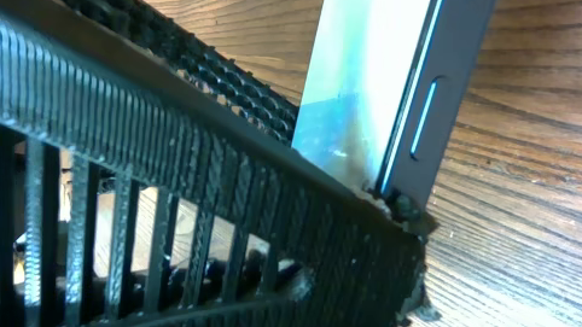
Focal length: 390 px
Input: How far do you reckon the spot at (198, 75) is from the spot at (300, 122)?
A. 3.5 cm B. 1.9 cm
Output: A. 3.5 cm
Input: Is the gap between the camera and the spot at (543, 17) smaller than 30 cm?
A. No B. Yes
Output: B. Yes
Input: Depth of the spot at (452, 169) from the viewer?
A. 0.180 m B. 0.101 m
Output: A. 0.180 m
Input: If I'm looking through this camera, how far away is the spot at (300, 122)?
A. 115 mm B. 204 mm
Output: A. 115 mm
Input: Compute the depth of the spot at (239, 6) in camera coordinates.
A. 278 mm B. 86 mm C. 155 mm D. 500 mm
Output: A. 278 mm
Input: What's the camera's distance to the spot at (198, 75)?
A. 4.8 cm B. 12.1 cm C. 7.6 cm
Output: B. 12.1 cm
